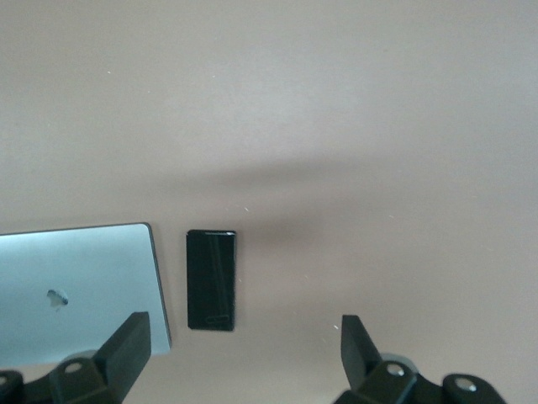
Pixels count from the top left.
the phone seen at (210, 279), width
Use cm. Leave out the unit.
7.2
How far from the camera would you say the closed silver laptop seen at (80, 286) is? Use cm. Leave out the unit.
49.2
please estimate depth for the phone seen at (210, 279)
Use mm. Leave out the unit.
488
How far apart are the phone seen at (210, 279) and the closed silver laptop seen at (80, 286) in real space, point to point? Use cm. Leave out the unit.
20.1
